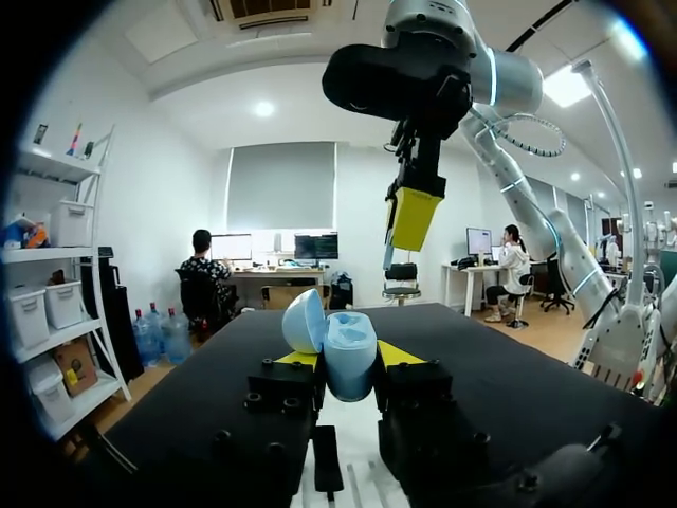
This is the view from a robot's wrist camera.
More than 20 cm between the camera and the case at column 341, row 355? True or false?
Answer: false
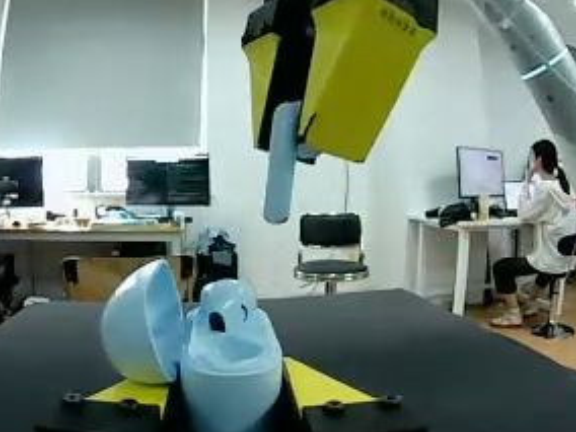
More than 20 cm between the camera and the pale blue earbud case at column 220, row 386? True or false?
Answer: false
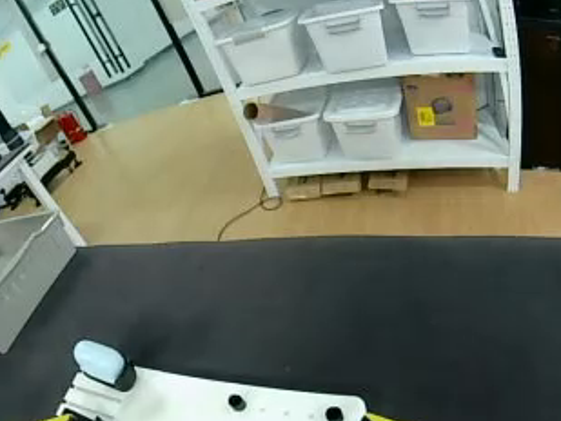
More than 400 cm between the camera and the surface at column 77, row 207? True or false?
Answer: false
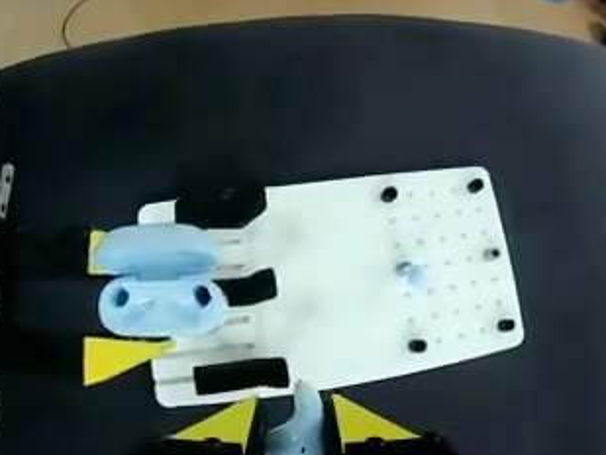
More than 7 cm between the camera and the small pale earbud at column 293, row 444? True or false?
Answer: true
